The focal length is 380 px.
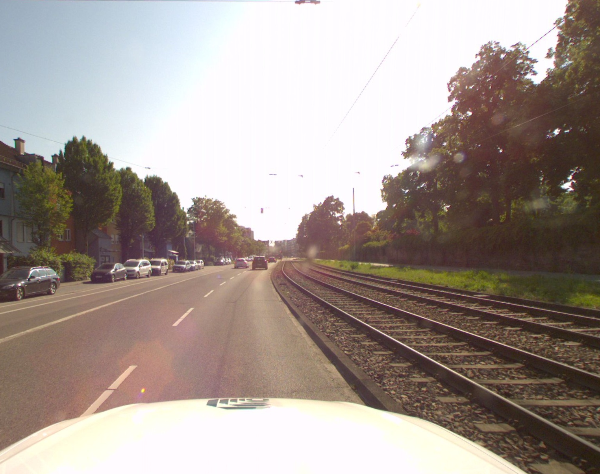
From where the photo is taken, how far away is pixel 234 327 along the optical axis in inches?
315

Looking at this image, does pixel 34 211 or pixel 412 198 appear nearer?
pixel 34 211

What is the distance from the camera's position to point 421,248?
1522 inches

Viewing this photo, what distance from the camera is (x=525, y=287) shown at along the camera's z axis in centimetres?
1323

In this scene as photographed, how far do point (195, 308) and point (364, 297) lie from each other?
5.56 meters

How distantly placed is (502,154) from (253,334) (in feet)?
104

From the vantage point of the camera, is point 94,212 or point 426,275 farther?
point 94,212

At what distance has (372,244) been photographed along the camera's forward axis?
55489 mm

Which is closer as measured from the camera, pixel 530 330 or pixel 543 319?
pixel 530 330

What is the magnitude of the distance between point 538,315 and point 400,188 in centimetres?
3623

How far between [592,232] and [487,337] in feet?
54.5

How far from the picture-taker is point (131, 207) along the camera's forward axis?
4088cm

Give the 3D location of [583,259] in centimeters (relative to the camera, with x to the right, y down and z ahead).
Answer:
(1290, 111, 2062)

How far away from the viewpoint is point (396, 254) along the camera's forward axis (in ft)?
151

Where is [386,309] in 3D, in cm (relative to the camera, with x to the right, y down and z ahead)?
(221, 196, 1089)

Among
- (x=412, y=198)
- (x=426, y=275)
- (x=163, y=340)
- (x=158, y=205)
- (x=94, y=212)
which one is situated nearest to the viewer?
(x=163, y=340)

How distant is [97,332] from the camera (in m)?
7.13

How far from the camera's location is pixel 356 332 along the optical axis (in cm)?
780

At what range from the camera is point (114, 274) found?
90.0ft

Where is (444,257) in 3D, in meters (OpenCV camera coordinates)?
(11.44, 1.77, 34.27)

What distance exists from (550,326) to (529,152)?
21.6 metres

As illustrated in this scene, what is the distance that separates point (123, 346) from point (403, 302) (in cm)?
869

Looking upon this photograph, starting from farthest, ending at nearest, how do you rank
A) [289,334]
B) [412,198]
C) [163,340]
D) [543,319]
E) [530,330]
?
[412,198] > [543,319] > [530,330] > [289,334] > [163,340]
